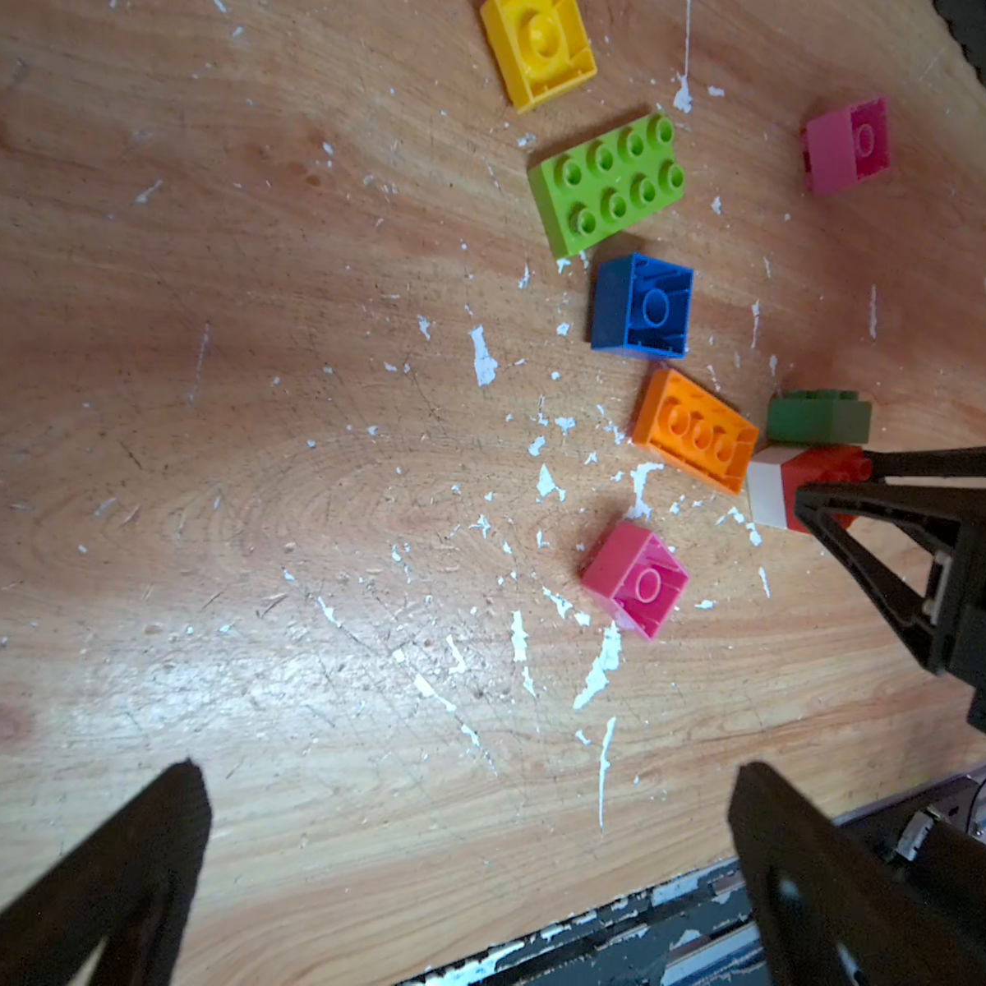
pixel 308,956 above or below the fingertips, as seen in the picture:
below
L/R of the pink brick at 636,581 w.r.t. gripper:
right
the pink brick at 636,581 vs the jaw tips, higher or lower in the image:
higher
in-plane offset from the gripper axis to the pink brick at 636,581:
6.8cm to the right / 4.6cm down
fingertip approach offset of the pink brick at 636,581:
11.6cm
